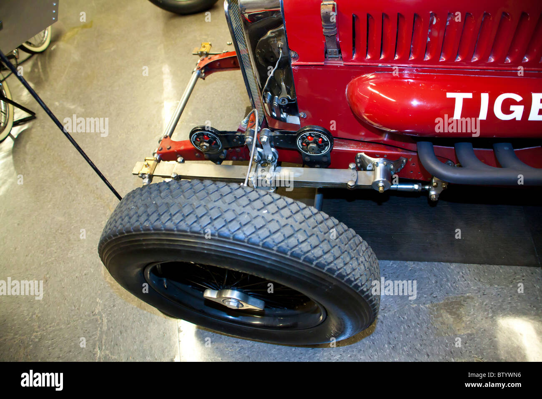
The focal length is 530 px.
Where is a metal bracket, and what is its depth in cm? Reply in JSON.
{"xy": [380, 169], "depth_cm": 149.1}
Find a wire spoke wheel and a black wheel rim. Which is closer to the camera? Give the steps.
Wire spoke wheel: pixel (241, 262), depth ≈ 122.8 cm
Black wheel rim: pixel (220, 278), depth ≈ 154.1 cm
Compare the depths: 122.8 < 154.1
Closer: wire spoke wheel
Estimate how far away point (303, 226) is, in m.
1.24
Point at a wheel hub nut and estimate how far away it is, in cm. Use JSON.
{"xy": [234, 299], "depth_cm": 142.8}
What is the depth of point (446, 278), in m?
1.70
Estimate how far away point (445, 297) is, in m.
1.67
